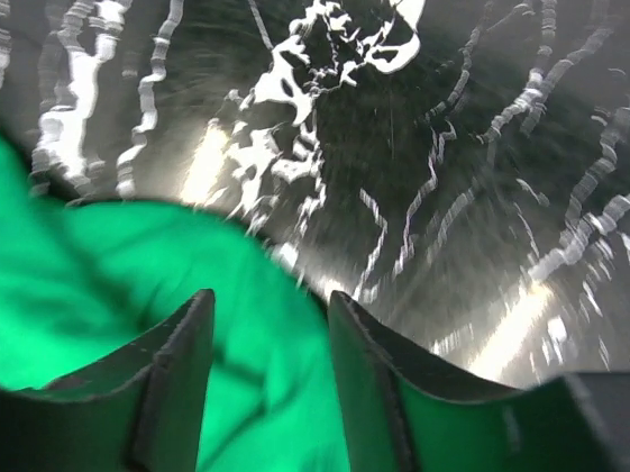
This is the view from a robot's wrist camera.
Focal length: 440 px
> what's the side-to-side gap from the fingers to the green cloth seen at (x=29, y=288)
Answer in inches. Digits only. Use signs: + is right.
-4.9
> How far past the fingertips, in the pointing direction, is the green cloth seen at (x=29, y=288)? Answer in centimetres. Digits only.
4.5
